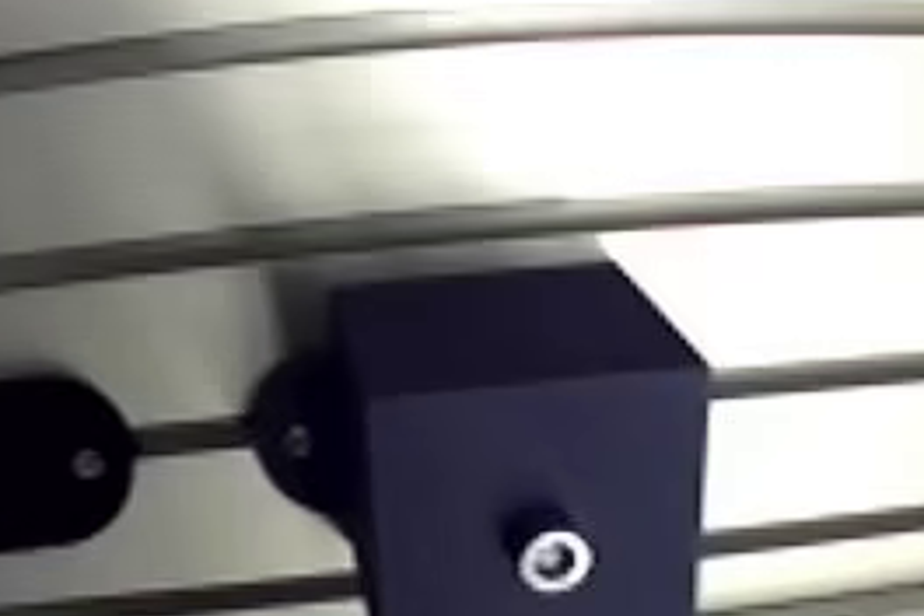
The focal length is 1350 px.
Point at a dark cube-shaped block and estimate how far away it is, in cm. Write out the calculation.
Position in the image: (523, 372)
Edges: (357, 492), (702, 454)
Apparent span = √((702 - 357)² + (492 - 454)²) = 347 px
True span ≈ 7.6 cm
Distance from the camera = focal length × true span / apparent span = 1350 × 7.6 / 347 = 29.6 cm
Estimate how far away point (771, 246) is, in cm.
33.1
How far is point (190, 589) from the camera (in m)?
0.380
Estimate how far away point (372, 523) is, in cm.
29.2
